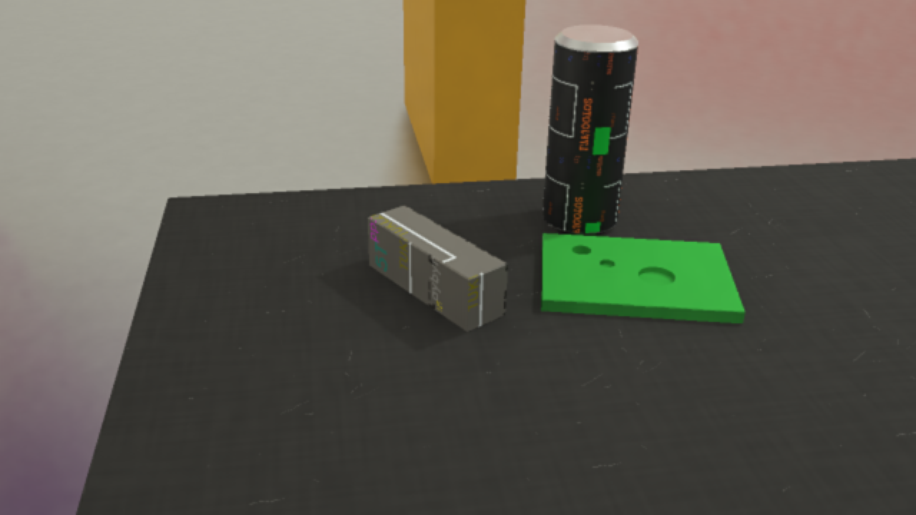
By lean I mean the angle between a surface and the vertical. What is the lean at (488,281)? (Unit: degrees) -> ~1°
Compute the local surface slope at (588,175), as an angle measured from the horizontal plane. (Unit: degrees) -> ~90°
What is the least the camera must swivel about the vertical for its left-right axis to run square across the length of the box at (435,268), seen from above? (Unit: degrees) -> ~40°
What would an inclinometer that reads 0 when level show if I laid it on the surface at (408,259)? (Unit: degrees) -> ~90°
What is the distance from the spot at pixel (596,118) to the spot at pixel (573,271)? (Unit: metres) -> ~0.10 meters
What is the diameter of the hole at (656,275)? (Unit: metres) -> ~0.02 meters
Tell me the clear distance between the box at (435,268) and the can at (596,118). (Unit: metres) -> ~0.10 meters
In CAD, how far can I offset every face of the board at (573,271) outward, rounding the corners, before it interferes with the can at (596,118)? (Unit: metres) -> ~0.01 meters
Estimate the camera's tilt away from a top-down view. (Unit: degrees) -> ~61°
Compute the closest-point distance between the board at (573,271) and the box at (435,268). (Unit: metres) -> ~0.02 meters
